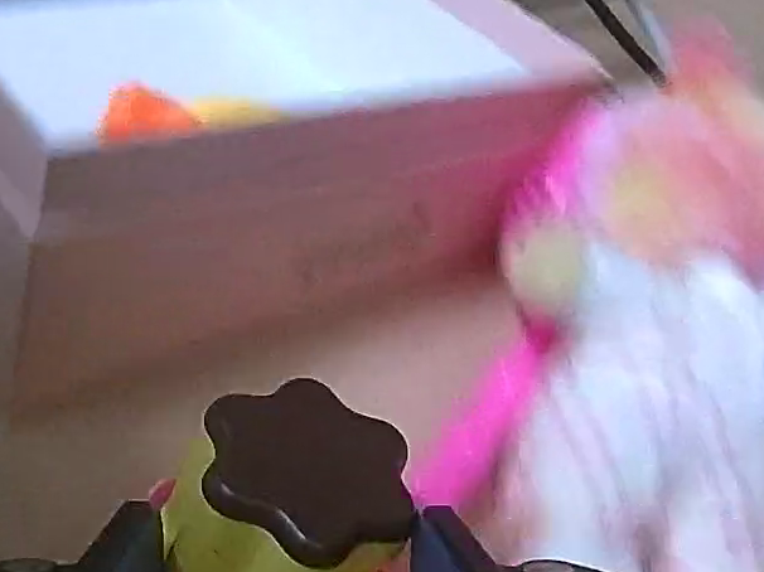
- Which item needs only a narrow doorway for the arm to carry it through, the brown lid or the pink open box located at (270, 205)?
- the brown lid
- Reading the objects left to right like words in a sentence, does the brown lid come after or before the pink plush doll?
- before
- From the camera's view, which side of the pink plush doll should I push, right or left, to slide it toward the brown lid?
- right
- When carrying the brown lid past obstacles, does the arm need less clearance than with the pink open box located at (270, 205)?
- yes
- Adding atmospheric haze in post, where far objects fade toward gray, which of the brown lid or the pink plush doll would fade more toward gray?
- the pink plush doll
